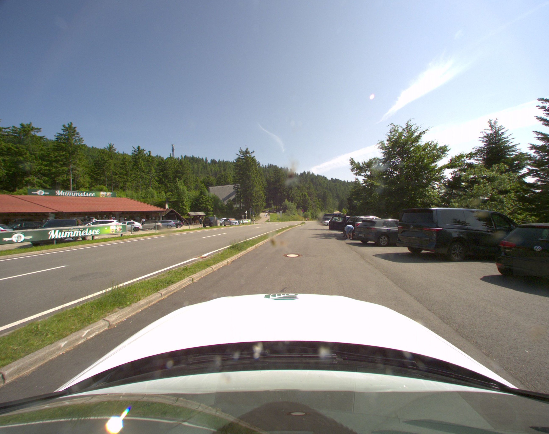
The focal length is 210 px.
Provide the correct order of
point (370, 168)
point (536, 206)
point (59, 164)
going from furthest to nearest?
point (59, 164) > point (370, 168) > point (536, 206)

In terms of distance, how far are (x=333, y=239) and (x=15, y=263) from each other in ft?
45.5

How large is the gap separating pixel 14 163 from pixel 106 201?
31.9 metres

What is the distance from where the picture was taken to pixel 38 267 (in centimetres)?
628

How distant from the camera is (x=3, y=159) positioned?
4615 cm

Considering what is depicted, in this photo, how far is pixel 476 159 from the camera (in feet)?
52.8

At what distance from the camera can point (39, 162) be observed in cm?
5037

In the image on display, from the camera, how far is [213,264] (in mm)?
6211

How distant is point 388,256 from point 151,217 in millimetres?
46520

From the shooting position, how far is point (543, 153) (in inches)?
395

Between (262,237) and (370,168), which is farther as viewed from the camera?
(370,168)

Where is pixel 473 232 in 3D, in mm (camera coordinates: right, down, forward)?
(6893, 602, 7254)

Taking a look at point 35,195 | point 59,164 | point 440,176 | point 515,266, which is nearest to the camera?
point 515,266

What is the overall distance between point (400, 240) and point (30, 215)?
4748cm

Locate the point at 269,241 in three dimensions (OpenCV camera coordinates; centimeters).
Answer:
(-54, 153, 1227)

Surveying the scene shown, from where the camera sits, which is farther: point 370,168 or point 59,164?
point 59,164

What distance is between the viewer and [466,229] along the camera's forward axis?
7.32 m

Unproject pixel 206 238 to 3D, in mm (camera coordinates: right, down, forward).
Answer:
(-4941, 1509, 14128)

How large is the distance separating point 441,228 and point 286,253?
5622 mm

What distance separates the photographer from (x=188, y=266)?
5.73 m

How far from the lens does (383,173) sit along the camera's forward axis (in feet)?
62.9

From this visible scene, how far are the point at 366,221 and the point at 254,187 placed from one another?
48648 millimetres

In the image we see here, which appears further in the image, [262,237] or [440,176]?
[440,176]
